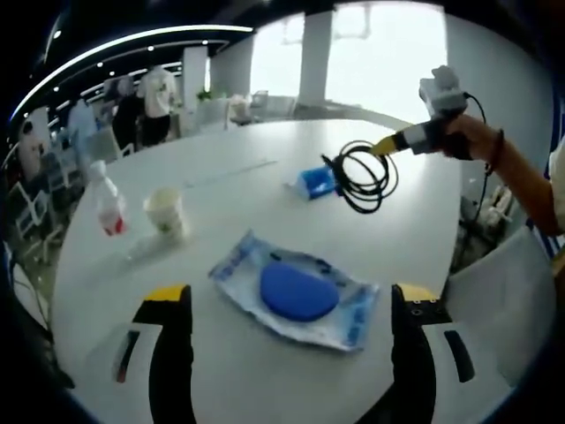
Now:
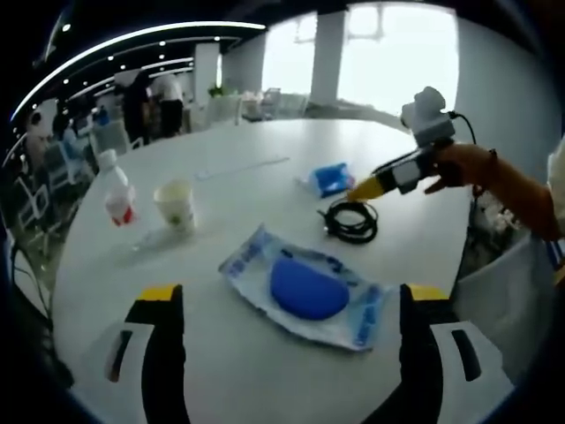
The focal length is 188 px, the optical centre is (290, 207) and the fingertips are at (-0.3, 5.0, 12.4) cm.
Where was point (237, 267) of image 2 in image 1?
[226, 272]
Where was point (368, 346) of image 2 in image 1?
[359, 347]
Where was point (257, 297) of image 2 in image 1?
[246, 301]
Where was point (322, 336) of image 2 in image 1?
[312, 338]
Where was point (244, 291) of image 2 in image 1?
[233, 295]
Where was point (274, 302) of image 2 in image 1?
[264, 305]
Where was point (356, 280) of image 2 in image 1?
[345, 281]
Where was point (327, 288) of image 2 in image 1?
[315, 290]
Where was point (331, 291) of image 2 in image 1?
[320, 292]
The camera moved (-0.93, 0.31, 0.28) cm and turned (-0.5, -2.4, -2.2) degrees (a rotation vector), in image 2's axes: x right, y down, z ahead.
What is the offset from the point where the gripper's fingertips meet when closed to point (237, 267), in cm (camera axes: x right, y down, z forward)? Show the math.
Match in image 1: (226, 272)
Lens distortion: small
Without the rotation = (226, 272) rotated by (0.5, 2.4, 2.2) degrees = (232, 267)
Disparity in x = 232 - 237 = -5 px, too small to triangulate
Estimated depth ≈ 23.0 cm
Right of the camera ≈ -6.9 cm
Down from the camera ≈ 7.8 cm
From the fingertips = (right, down, depth) - fingertips = (-6.9, 7.8, 23.0) - (-0.3, 5.0, 12.4) = (-6.6, 2.8, 10.6) cm
If I closed now, would that point be between the fingertips? no
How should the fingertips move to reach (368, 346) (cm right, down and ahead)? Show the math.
Match in image 1: (359, 347)
Lens distortion: too large to triangulate
Estimated depth ≈ 14.7 cm
Right of the camera ≈ 8.4 cm
Down from the camera ≈ 15.0 cm
From the fingertips = (right, down, depth) - fingertips = (8.4, 15.0, 14.7) - (-0.3, 5.0, 12.4) = (8.7, 10.0, 2.3) cm
If I closed now, would that point be between the fingertips? no
